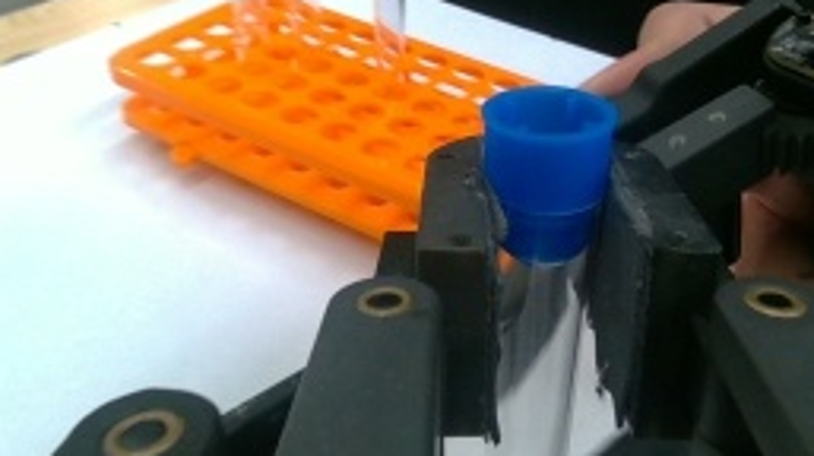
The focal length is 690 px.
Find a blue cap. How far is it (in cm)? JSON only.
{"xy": [549, 163], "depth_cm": 9.3}
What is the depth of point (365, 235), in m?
0.330
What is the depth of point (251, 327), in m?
0.280
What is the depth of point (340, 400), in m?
0.059
